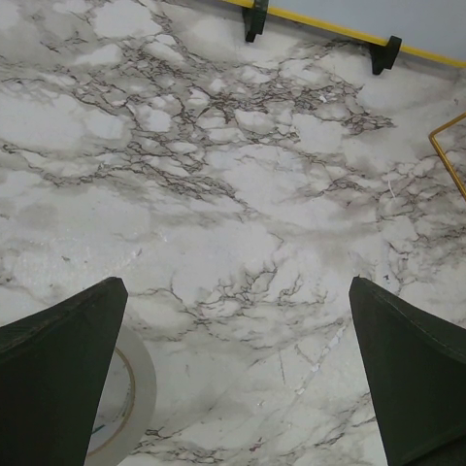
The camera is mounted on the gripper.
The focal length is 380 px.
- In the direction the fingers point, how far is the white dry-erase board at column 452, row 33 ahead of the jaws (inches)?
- around 14 in
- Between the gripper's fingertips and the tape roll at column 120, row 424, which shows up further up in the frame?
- the gripper's fingertips
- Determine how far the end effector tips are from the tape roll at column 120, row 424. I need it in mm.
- around 168 mm
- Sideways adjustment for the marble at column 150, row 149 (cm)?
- left by 8 cm
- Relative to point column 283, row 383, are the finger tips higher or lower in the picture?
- higher
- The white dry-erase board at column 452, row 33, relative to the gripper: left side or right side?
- right
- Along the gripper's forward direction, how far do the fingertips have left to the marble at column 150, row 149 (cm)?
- around 19 cm
